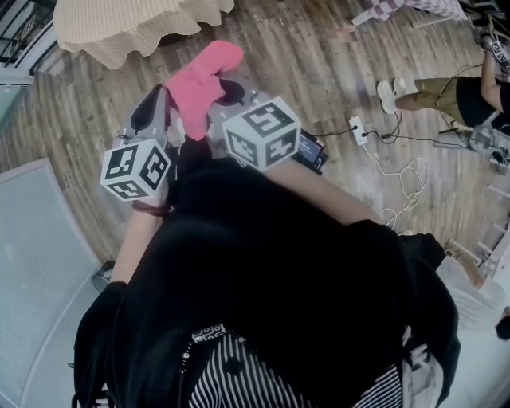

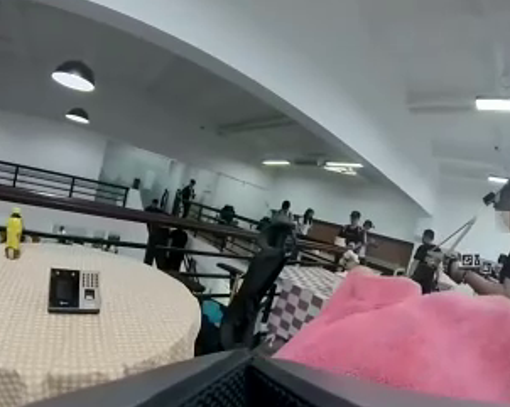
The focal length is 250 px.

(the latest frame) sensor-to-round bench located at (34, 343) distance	0.49 m
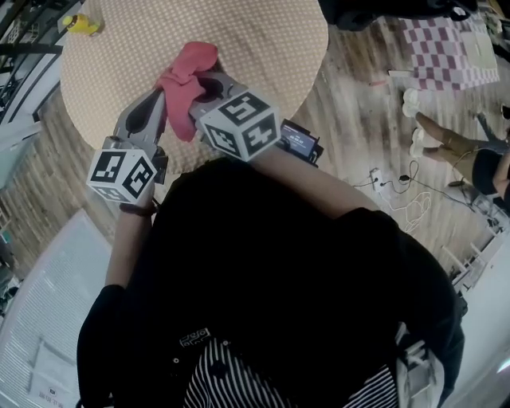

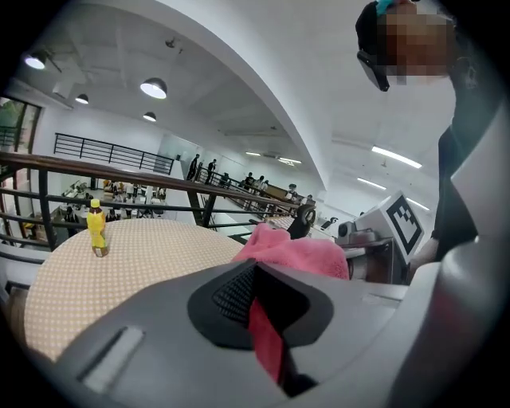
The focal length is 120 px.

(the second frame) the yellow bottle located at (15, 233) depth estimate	0.88 m
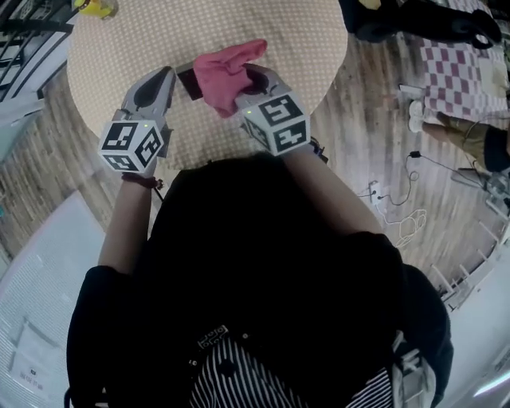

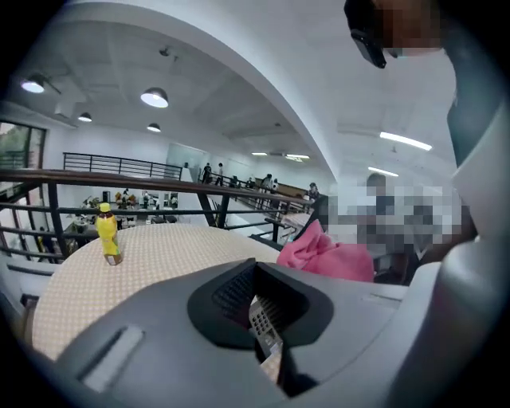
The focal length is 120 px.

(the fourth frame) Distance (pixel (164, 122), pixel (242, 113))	3.72 m
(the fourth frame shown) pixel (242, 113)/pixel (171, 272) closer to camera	pixel (171, 272)
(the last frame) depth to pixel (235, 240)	0.68 m
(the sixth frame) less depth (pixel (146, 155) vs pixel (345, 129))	pixel (345, 129)
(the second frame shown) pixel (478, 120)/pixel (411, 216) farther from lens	pixel (411, 216)
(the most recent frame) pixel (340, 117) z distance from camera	2.92 m
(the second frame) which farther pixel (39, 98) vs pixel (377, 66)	pixel (39, 98)
